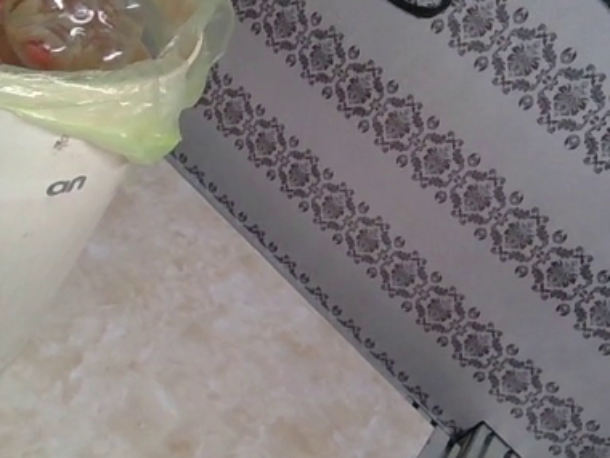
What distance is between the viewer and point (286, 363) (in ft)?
2.156

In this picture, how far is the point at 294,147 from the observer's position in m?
0.794

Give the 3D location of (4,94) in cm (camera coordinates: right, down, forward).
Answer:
(-12.3, -5.5, 25.6)

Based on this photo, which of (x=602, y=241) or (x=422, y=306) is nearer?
(x=602, y=241)

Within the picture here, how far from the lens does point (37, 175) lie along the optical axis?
304 mm

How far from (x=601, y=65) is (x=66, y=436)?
57.1cm

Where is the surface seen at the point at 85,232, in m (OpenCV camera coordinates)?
(-0.140, 0.002, 0.400)

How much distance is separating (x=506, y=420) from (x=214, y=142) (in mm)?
509

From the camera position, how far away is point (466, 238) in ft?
2.347

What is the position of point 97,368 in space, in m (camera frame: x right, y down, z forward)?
(-0.178, 0.120, 0.529)

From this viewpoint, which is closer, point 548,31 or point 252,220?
point 548,31

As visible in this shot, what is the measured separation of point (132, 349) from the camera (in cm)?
56.5

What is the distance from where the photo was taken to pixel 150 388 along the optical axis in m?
0.544

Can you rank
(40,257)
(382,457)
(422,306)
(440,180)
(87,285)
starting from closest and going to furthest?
(40,257) < (87,285) < (382,457) < (440,180) < (422,306)

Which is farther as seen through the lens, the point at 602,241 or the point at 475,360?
the point at 475,360

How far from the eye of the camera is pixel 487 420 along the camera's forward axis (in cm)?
76.1

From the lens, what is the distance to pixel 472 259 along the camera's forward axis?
2.353 ft

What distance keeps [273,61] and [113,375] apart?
1.396 ft

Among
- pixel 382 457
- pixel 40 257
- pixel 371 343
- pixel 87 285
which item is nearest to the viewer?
pixel 40 257

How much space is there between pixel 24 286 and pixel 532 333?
0.541 m

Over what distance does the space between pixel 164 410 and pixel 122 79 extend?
1.098 feet

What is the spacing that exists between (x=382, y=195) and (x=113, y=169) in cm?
44.7

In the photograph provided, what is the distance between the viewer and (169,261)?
671 millimetres
